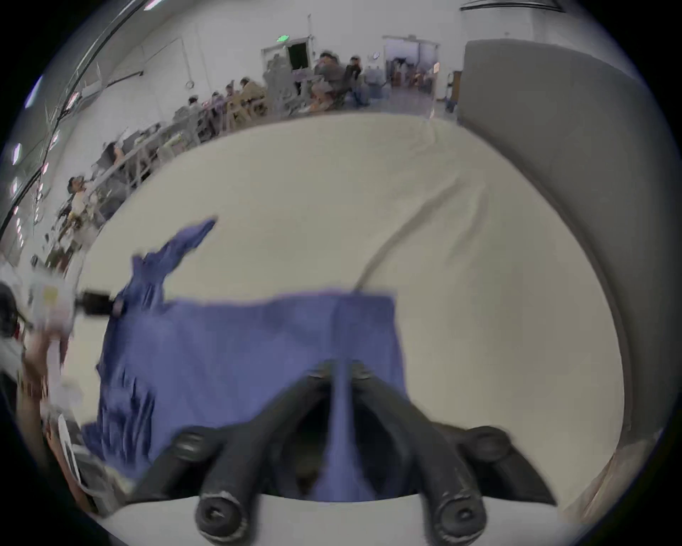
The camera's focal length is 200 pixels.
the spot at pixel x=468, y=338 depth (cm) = 19.5
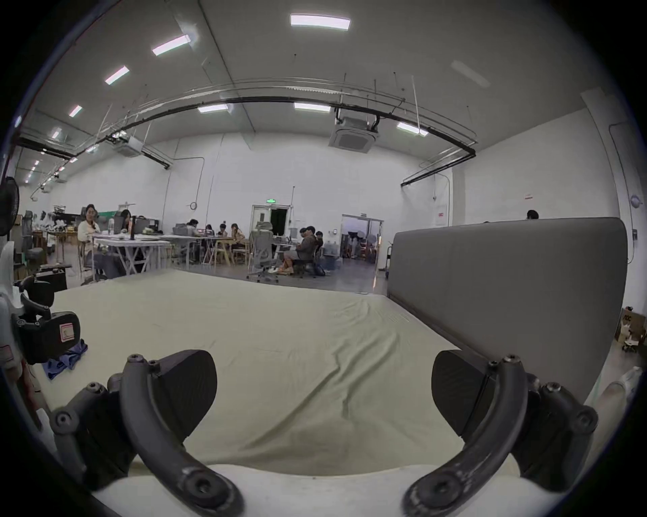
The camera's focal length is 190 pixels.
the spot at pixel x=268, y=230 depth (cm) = 343.4
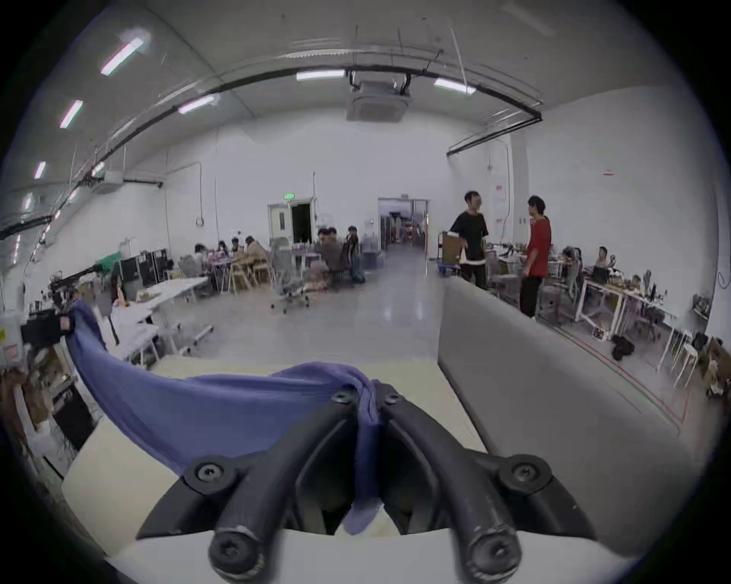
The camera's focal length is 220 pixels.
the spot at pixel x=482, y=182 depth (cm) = 636.6
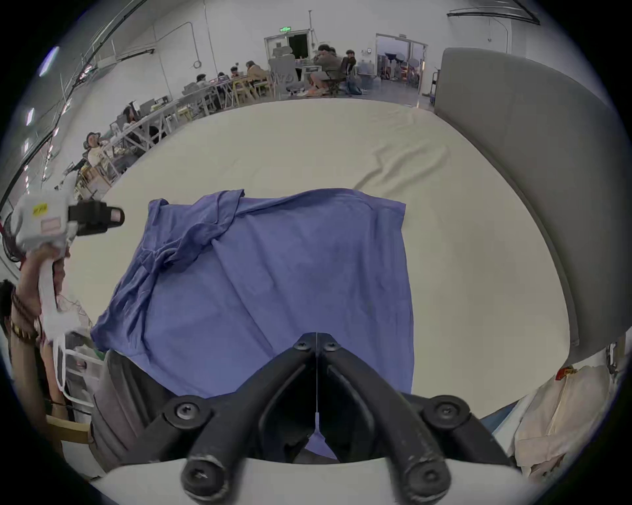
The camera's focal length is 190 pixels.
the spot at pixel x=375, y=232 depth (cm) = 28.2
